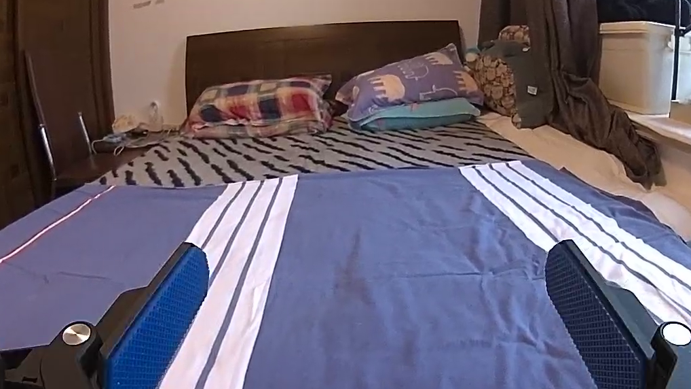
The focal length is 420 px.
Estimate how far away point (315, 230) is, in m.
0.796
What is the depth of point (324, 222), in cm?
82.7
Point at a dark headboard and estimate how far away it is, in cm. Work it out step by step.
Pixel: (341, 51)
Edges: (185, 73), (461, 37)
Size in the image = √((461 − 185)² + (73 − 37)²) = 278 px
Real size ≈ 149.9 cm
Depth = focal length × real size / size in the image = 420 × 149.9 / 278 = 226.5 cm
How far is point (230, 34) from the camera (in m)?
2.111
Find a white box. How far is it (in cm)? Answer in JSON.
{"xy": [636, 51], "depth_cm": 120.9}
